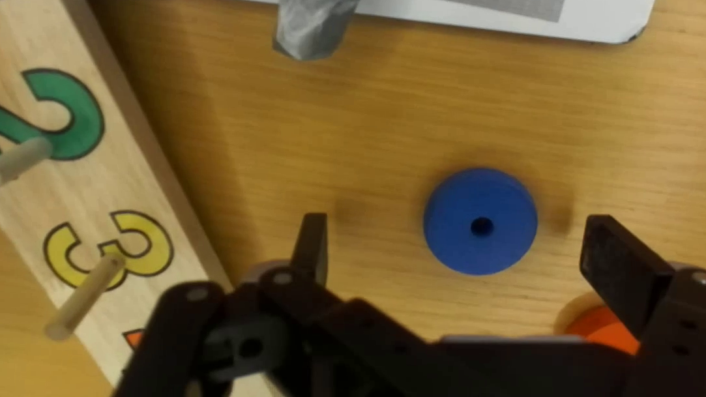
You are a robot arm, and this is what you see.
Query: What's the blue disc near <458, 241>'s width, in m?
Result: 0.04 m
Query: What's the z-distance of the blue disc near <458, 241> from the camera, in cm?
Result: 16 cm from the camera.
